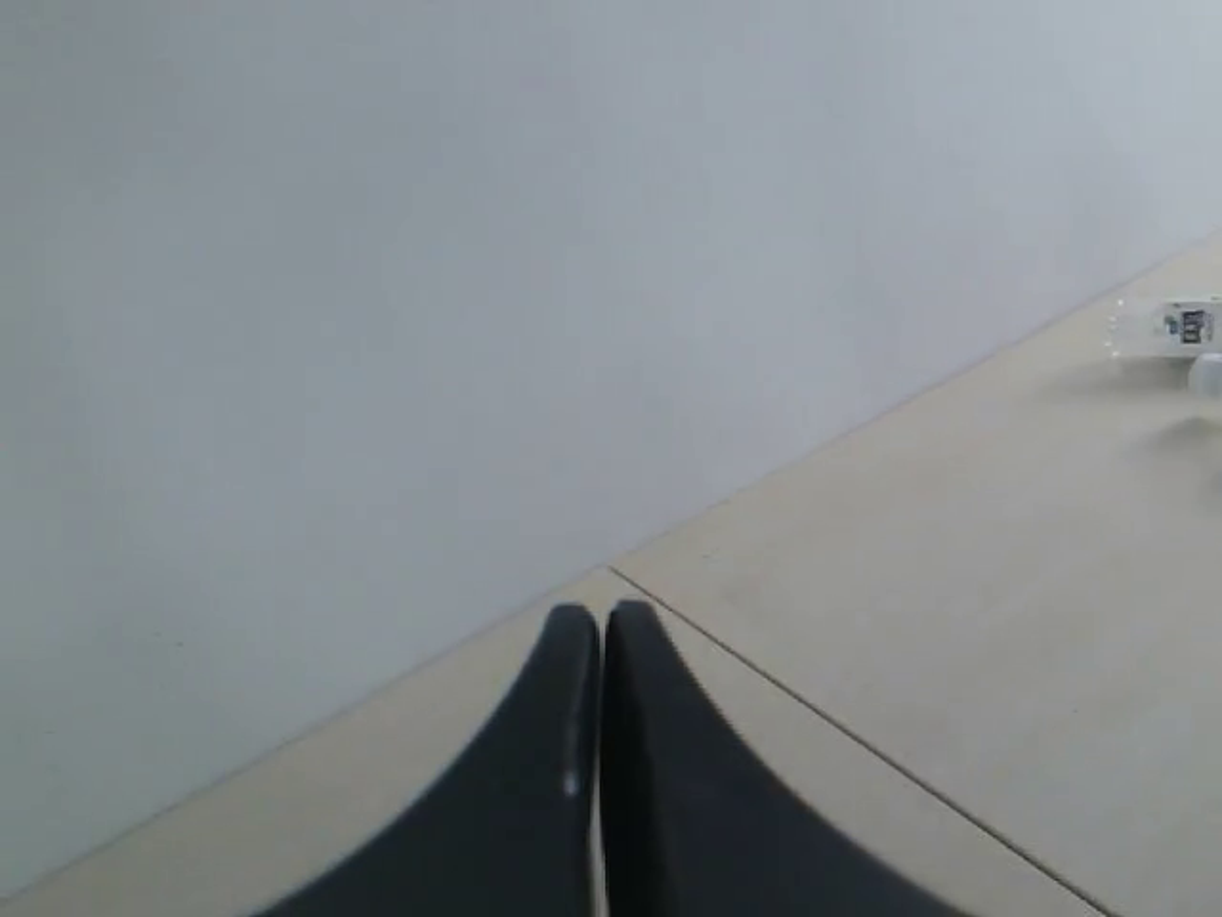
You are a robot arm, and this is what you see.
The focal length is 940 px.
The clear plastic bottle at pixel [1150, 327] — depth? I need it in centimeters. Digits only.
92.6

